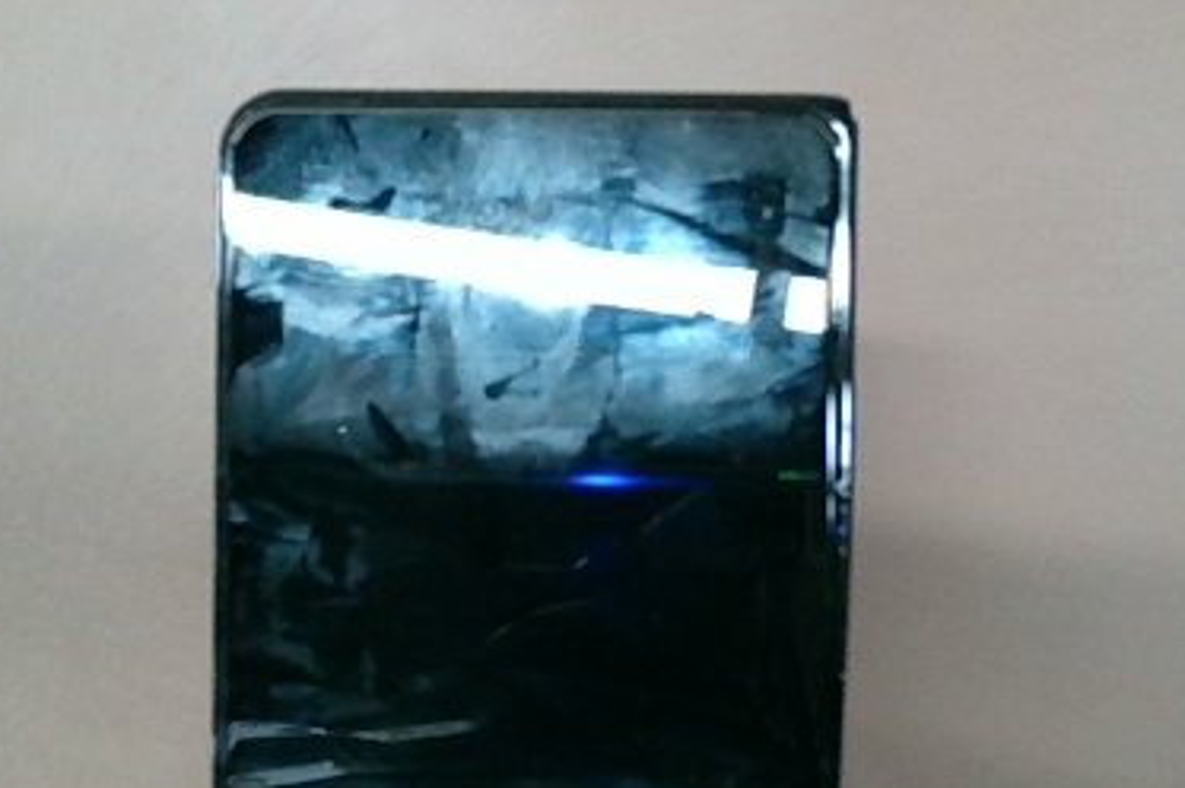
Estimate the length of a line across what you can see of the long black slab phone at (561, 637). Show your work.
Real size ≈ 7.2 cm
Endpoints: (213, 636), (845, 639)
Apparent size = √((845 - 213)² + (639 - 636)²) = 632 px
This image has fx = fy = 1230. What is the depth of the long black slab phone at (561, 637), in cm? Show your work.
Distance = focal length · real size / apparent size = 1230 · 7.2 / 632 = 14.0 cm
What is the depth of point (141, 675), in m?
0.273
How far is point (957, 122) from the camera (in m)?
0.271
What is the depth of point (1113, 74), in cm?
27.2
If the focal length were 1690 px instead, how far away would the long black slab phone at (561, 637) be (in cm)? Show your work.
Distance = focal length · real size / apparent size = 1690 · 7.2 / 632 = 19.3 cm
